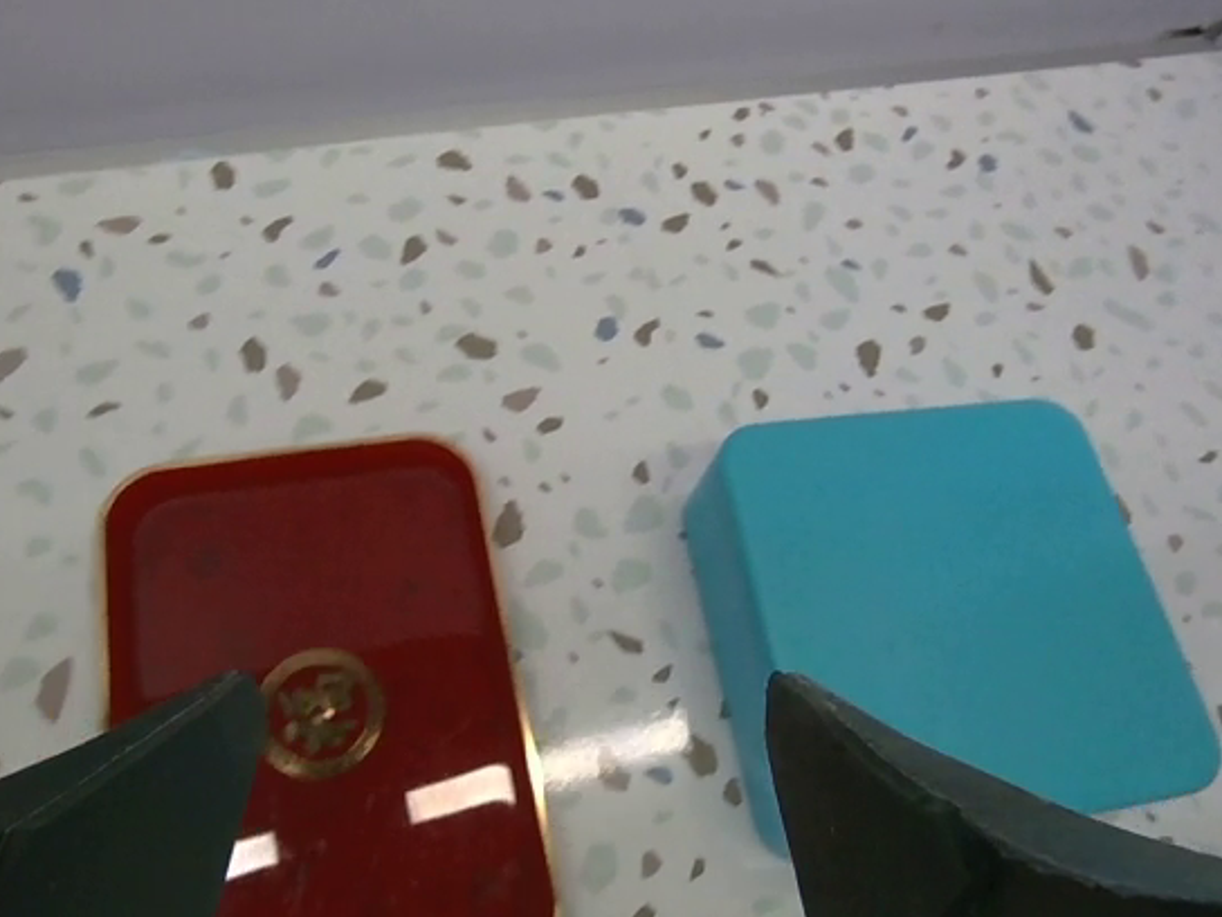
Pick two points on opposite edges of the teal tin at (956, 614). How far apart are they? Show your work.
Real size ≈ 19.0 cm
Edge pixels: (713, 648), (1154, 588)
Size in pixels = √((1154 - 713)² + (648 - 588)²) = 445 px
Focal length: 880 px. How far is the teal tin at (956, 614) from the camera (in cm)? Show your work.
Distance from the camera = focal length · real size / size in pixels = 880 · 19.0 / 445 = 37.6 cm
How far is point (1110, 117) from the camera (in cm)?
59.0
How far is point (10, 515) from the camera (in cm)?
39.2
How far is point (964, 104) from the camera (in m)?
0.577
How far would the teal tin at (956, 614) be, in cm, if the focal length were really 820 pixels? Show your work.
Distance from the camera = focal length · real size / size in pixels = 820 · 19.0 / 445 = 35.0 cm
